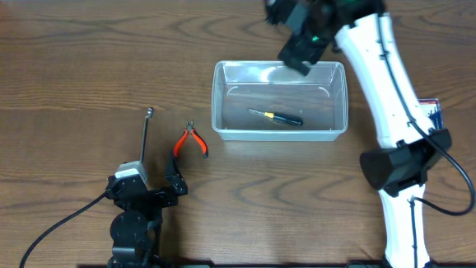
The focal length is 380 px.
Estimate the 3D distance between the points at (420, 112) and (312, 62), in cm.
23.9
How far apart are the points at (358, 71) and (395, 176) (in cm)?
15.7
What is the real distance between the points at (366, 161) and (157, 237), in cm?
38.3
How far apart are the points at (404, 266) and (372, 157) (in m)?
0.24
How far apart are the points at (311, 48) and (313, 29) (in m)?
0.05
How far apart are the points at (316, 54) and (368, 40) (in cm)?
18.7
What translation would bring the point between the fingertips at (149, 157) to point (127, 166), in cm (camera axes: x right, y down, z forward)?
-4.5, 1.8, -0.2
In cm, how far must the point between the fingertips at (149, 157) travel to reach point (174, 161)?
5.5
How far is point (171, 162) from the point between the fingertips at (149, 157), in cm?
6.7
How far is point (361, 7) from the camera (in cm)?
50.9
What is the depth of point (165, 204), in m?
0.73
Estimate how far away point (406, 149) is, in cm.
49.5
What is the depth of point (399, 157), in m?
0.49
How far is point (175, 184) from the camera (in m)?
0.71
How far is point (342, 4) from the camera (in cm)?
50.7
